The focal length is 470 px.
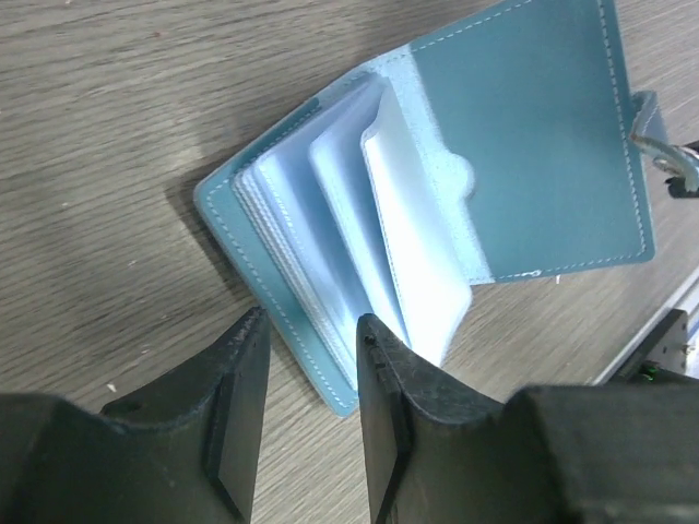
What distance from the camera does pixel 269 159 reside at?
131 millimetres

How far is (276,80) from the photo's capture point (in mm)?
152

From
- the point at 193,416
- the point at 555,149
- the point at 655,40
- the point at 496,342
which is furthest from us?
the point at 655,40

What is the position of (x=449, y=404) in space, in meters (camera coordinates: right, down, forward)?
(0.016, 0.023, 0.076)

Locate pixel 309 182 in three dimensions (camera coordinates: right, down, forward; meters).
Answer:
(-0.012, -0.024, 0.141)

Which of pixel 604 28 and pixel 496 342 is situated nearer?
pixel 604 28

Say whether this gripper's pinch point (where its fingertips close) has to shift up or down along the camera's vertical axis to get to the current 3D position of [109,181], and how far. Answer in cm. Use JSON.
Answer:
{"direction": "up", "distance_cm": 4.1}

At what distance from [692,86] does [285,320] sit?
397mm

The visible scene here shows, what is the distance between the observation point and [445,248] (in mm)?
184

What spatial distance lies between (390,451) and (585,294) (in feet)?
0.929

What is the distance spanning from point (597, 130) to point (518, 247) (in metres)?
0.052

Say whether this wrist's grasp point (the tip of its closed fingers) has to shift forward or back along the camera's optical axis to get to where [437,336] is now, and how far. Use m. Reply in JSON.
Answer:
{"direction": "forward", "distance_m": 0.029}

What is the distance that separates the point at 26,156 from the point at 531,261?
174 mm

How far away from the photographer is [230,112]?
0.470 feet

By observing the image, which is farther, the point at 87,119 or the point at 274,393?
the point at 274,393

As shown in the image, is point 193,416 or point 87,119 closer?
point 193,416

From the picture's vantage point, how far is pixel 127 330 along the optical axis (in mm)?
132

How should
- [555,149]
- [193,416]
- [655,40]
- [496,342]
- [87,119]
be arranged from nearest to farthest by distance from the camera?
[193,416] → [87,119] → [555,149] → [496,342] → [655,40]

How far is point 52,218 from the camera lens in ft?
0.382

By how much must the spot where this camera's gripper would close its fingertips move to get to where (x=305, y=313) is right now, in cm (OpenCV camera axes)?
(-0.2, -0.2, 0.5)

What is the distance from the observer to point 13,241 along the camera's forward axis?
0.365 feet

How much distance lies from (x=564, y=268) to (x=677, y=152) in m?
0.072

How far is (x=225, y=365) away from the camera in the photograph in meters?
0.096

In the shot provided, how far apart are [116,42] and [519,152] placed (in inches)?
5.21

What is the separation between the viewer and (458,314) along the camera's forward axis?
0.188 meters

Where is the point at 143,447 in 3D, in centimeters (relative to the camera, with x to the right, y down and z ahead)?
(-2.0, 1.8, 4.5)

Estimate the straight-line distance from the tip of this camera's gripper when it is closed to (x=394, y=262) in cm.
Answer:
3.4
